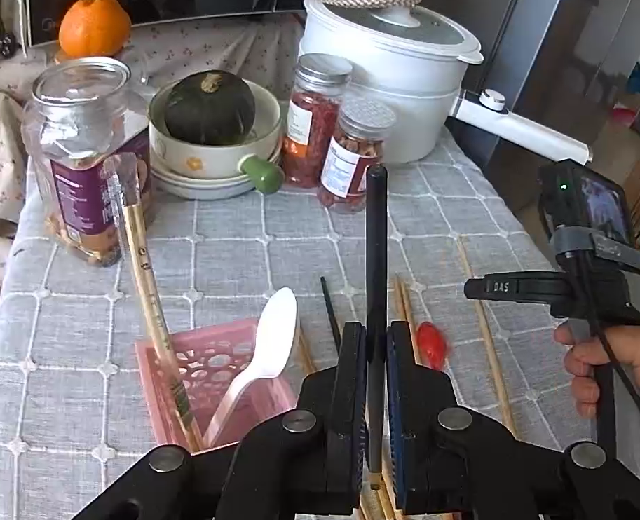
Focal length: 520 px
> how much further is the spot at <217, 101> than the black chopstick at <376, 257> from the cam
Roughly 29.7 cm
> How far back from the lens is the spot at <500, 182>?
Roughly 79.9 cm
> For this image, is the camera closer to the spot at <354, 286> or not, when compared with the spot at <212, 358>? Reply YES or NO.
NO
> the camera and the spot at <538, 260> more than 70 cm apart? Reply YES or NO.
NO
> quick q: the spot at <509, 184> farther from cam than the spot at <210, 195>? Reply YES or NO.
YES
